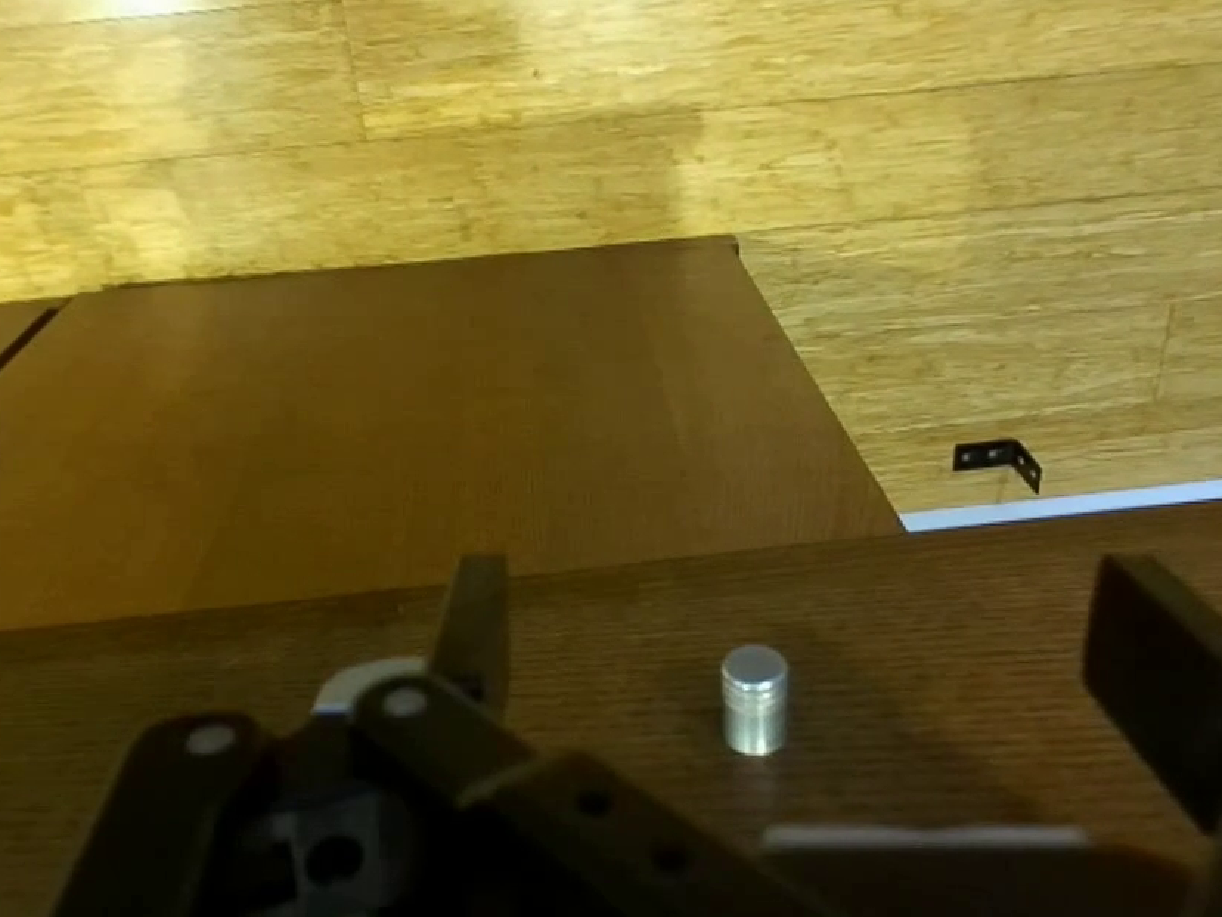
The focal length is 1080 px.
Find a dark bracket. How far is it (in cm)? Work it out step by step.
Position in the image: (1001, 452)
Edges: (957, 446), (1042, 471)
Span in pixels = √((1042 - 957)² + (471 - 446)²) = 89 px
Physical span ≈ 12.2 cm
Distance from the camera = focal length × physical span / span in pixels = 1080 × 12.2 / 89 = 148.0 cm
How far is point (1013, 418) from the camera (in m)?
1.45
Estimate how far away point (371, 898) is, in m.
0.12
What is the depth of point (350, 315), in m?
1.10
